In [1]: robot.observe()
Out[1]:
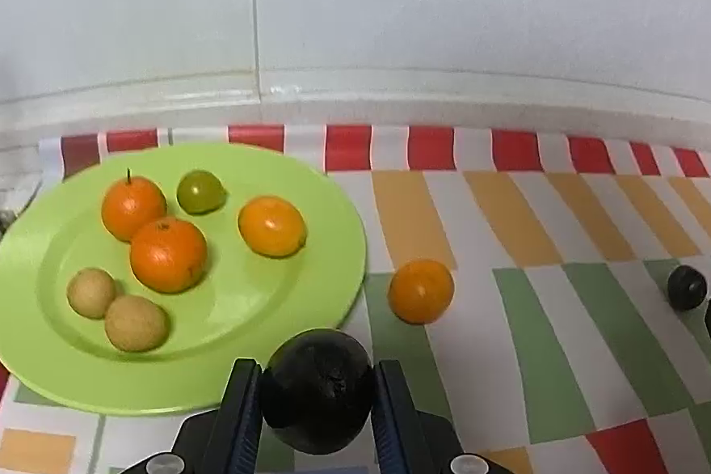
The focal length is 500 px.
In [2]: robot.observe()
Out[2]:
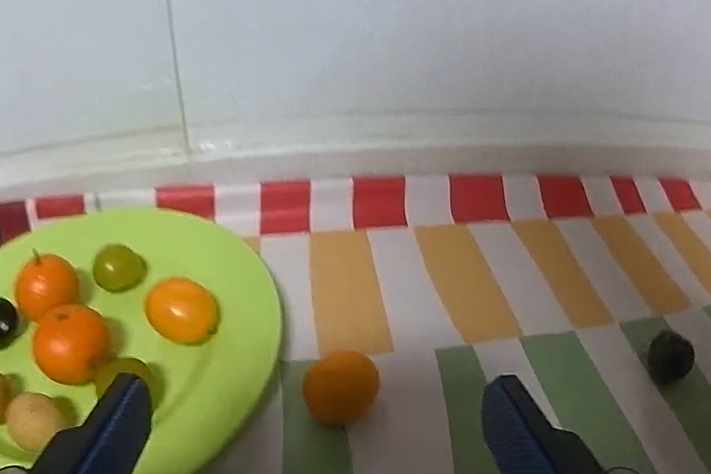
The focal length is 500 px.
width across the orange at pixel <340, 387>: 3.4cm
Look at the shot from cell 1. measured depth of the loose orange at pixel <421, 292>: 23.1cm
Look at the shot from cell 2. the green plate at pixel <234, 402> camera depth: 19.8cm
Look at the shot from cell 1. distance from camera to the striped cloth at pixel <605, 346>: 22.8cm
